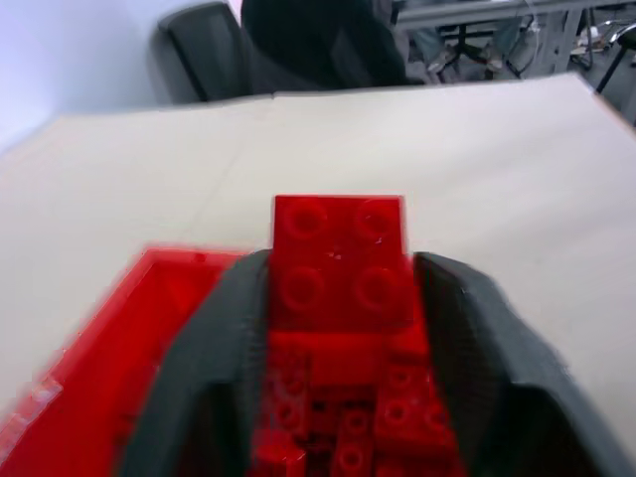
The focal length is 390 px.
**how far away is the red block located at column 340, row 262 from the camera in this shot
Report lengths in centimetres. A rough figure will do. Tell me briefly.**
The depth is 9 cm.

**how far away is the spot at column 345, row 420 from the camera in this shot
Report lengths in centimetres. A rough figure will do. Tell me briefly.**
The depth is 17 cm.

**how far away is the spot at column 383, row 306 from the camera in this shot
Report lengths in centimetres. A rough figure will do. Tell me briefly.**
The depth is 9 cm.

**how far away is the spot at column 308, row 263 from the camera in this shot
Report lengths in centimetres. A rough figure will do. Tell me briefly.**
The depth is 9 cm.

**how far away is the spot at column 161, row 63 from the camera in this shot
Report lengths in centimetres. A rough figure will do. Tell me briefly.**
The depth is 84 cm.

**how far away is the spot at column 352, row 308 from the camera in this shot
Report lengths in centimetres. A rough figure will do. Tell me briefly.**
The depth is 9 cm.

**What's the length of the vector from the red block located at column 340, row 262 to the spot at column 345, row 420, in centimetres? A rough figure will do. Tell me briefly.**
It comes to 10 cm.

